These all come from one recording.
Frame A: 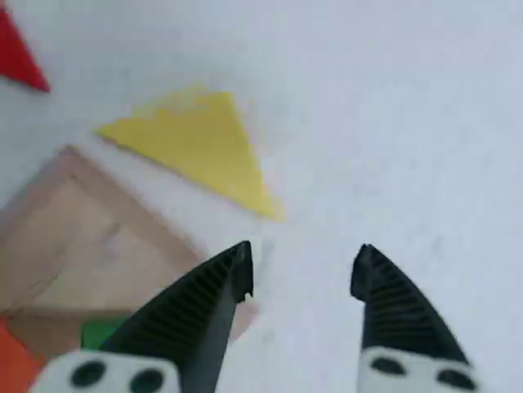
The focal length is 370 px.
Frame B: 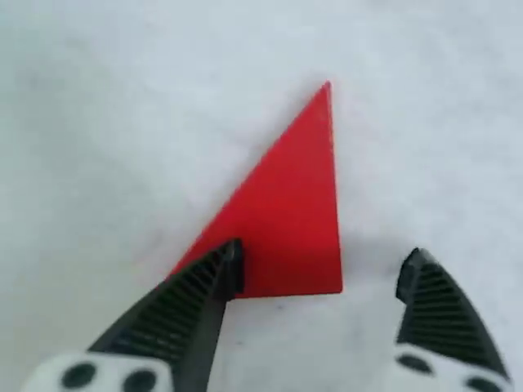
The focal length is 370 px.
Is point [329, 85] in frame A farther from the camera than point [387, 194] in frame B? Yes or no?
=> Yes
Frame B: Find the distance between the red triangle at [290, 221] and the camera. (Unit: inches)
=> 5.2 inches
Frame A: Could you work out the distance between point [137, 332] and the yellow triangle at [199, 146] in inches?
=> 4.2 inches
